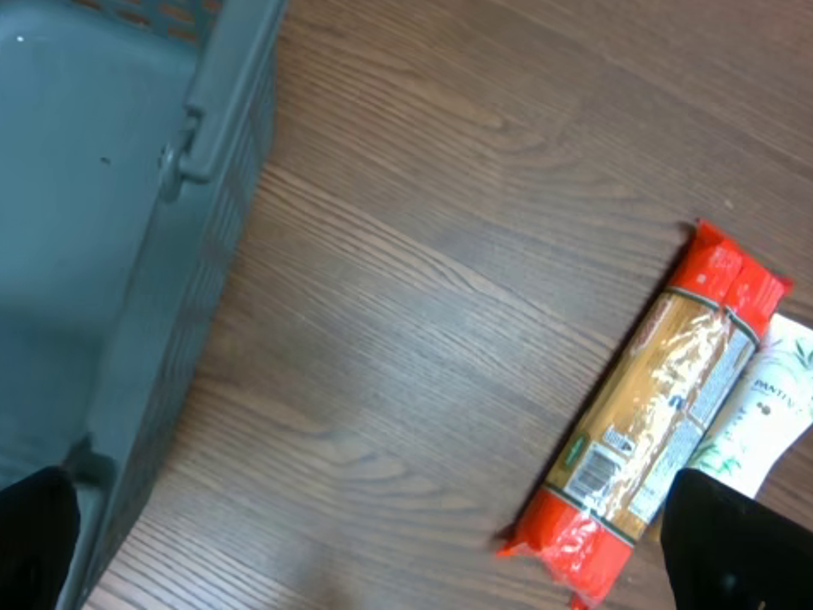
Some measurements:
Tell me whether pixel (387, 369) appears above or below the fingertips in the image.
above
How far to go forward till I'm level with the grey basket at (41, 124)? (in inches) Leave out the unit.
14.2
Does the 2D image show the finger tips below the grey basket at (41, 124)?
yes
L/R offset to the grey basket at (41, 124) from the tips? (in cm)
24.1 to the left
